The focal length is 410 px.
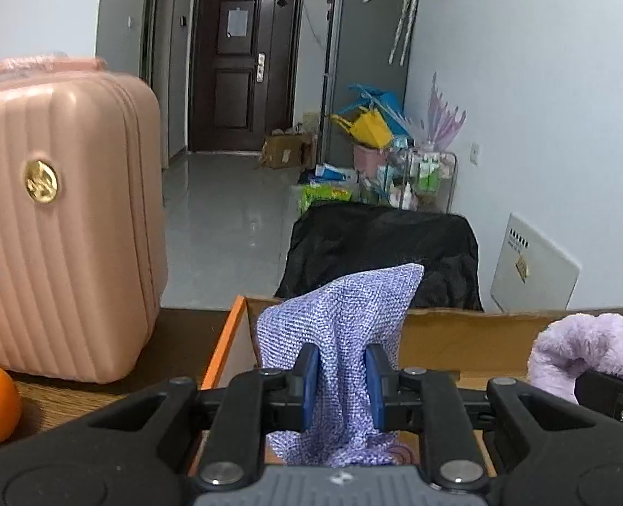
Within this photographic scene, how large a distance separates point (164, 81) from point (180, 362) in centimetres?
360.0

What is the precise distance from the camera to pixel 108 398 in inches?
11.32

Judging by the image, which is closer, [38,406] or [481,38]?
[38,406]

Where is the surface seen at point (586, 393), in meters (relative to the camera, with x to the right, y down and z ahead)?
(0.124, 0.065, 0.148)

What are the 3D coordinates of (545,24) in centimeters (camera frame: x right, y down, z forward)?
(74.8, -75.5, 102.8)

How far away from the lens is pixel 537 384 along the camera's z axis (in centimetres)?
18.7

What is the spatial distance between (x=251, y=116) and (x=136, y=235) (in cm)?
435.6

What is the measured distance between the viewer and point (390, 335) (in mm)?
166

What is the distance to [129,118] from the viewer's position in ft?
0.823

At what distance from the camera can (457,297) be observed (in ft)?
3.358

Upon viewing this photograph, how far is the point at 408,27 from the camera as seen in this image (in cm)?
241.5

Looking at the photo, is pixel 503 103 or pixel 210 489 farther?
pixel 503 103

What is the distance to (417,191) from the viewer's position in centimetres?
175.7

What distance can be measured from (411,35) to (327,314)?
281.3cm

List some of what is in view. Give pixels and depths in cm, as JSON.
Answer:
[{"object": "pink suitcase", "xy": [25, 221], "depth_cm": 22.0}, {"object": "brown table", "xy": [181, 330], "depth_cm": 38.0}, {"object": "purple knit cloth", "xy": [346, 319], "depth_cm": 16.3}, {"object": "open cardboard box", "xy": [461, 333], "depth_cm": 31.8}]

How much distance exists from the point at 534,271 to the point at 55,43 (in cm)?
274.0

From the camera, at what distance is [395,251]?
1.062 m
